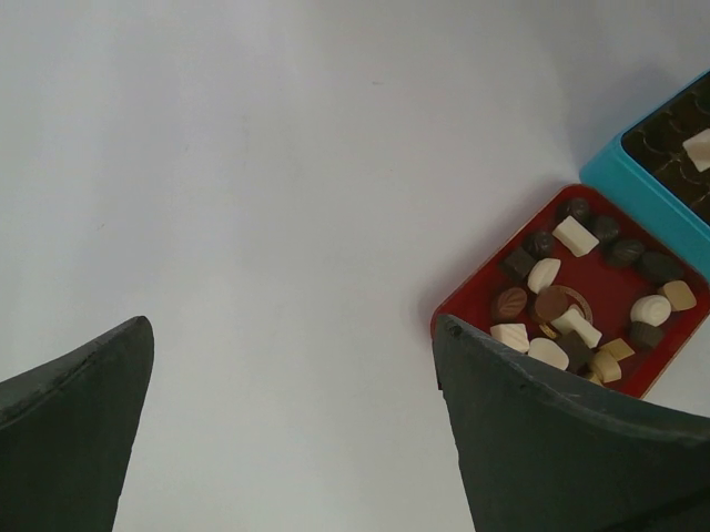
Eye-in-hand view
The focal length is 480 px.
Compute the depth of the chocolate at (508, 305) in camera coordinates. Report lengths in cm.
41.7
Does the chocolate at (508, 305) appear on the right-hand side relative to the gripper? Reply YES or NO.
YES
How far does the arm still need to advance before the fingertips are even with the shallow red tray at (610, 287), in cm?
18.6
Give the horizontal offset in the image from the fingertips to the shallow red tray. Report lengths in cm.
right by 29.7
